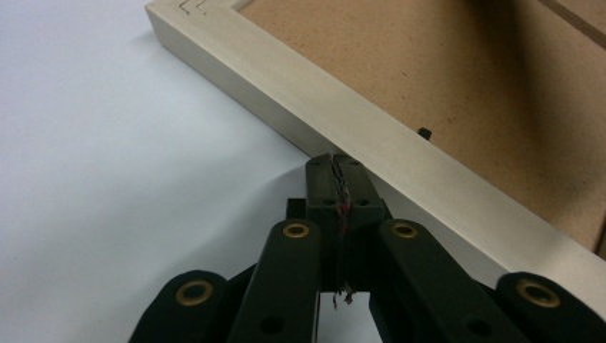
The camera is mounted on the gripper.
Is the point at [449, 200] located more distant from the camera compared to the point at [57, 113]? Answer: No.
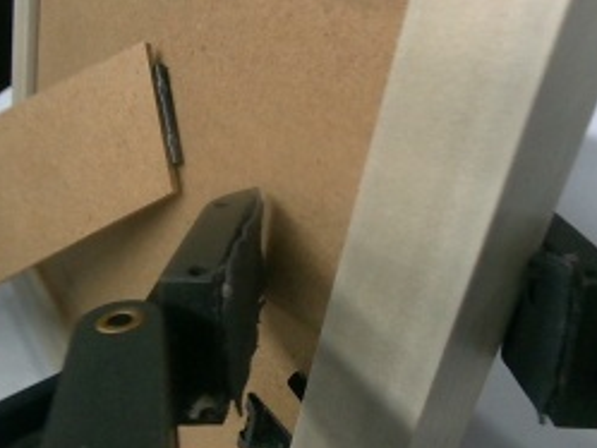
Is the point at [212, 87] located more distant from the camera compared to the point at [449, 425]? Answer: Yes.
